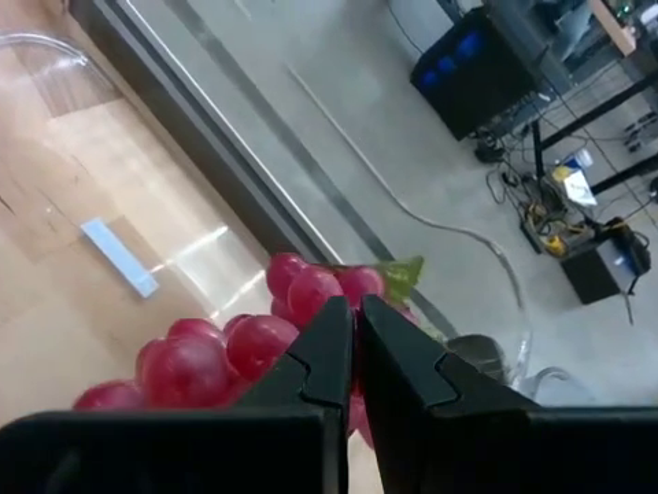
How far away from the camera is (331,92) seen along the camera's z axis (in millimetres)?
1912

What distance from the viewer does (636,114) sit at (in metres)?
4.899

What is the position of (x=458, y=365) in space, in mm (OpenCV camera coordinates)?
(20, 19, 71)

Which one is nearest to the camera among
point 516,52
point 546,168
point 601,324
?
point 516,52

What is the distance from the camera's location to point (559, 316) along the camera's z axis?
238.3 cm

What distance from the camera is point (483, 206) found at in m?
2.344

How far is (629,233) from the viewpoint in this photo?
107.04 inches

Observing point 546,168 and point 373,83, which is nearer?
point 373,83

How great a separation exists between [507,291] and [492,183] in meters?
0.698

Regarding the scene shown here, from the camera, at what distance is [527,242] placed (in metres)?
2.504

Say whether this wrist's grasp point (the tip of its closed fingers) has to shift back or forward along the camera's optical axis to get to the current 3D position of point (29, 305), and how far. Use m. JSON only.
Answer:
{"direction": "forward", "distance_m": 0.054}

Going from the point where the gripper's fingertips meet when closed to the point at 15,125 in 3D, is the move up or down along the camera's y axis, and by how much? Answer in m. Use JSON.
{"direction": "up", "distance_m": 0.070}

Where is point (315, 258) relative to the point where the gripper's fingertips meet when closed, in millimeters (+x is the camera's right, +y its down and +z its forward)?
(-15, -11, 135)

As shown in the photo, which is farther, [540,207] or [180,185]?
[540,207]

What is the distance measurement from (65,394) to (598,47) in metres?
2.810

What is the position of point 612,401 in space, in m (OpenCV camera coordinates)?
(1.485, 0.809, 2.353)

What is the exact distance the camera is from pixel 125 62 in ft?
0.757

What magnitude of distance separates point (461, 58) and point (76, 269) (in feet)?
7.858

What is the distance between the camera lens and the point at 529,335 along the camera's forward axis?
210.6 centimetres

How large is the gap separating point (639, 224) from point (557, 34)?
93.16 inches

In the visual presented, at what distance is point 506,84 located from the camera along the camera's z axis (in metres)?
2.190

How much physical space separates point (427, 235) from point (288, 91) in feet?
2.729

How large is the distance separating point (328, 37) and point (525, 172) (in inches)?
60.56

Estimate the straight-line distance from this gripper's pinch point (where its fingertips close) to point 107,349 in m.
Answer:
0.118

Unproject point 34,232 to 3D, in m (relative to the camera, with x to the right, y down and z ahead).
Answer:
(-0.118, -0.006, 0.175)

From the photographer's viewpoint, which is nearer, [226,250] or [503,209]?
[226,250]

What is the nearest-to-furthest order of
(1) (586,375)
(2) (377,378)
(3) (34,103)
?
1. (2) (377,378)
2. (3) (34,103)
3. (1) (586,375)
